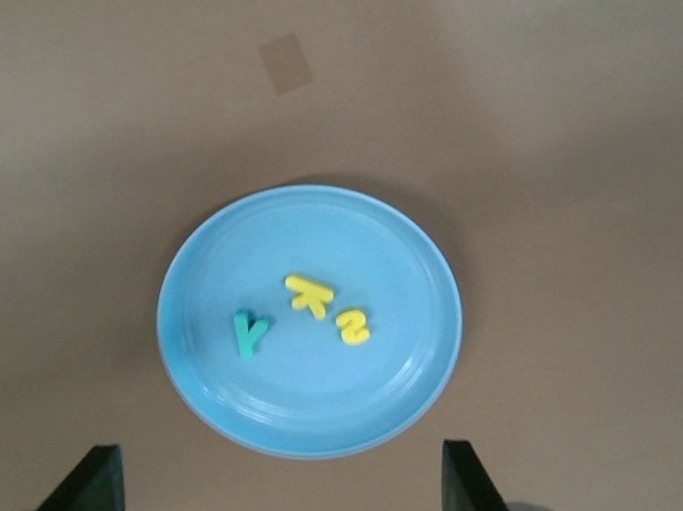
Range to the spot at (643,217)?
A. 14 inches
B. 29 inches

A. 14 inches

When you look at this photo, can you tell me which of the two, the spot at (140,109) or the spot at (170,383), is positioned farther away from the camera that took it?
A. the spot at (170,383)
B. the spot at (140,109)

A. the spot at (170,383)

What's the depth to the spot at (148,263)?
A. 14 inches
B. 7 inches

A. 14 inches

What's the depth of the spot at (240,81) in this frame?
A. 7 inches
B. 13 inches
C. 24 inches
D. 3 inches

B. 13 inches

